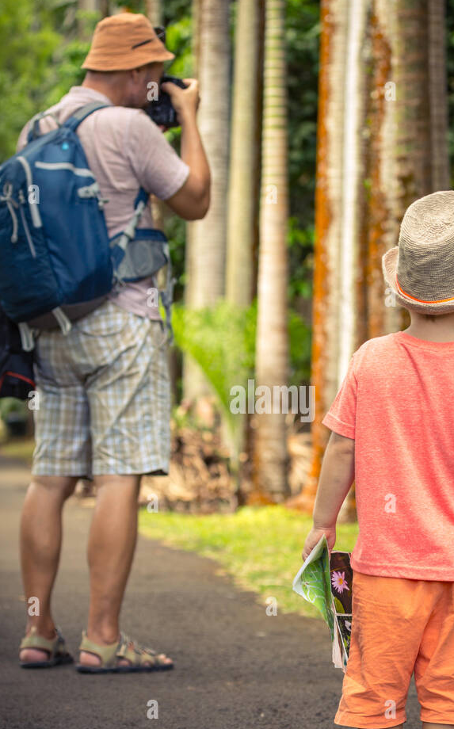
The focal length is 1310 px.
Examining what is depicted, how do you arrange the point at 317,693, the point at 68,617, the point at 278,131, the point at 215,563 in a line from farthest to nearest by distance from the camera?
the point at 278,131 > the point at 215,563 > the point at 68,617 > the point at 317,693

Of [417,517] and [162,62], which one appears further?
[162,62]

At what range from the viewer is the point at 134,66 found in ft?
17.8

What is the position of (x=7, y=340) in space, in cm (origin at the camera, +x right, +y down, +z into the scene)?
(-88, -10, 528)

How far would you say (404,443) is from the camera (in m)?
3.41

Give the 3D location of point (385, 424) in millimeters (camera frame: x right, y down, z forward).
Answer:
(418, 157, 3437)

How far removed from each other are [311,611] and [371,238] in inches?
136

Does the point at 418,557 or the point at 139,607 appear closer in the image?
the point at 418,557

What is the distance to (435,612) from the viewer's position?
11.0ft

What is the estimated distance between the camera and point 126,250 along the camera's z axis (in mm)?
5258

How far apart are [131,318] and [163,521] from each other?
21.6ft

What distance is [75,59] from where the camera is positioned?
19940mm

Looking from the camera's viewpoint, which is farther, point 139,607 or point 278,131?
point 278,131

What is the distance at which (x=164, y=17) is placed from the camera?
61.3 ft

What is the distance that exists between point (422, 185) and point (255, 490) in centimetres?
453

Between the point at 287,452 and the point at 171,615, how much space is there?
615cm

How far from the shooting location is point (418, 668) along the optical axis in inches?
134

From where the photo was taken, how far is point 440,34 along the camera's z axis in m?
11.1

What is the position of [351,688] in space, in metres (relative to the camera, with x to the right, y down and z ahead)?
(0.33, 0.85, 3.38)

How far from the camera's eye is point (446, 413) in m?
3.39

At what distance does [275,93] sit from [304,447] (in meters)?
3.45

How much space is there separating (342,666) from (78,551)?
6.11m

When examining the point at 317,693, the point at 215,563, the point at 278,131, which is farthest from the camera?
the point at 278,131
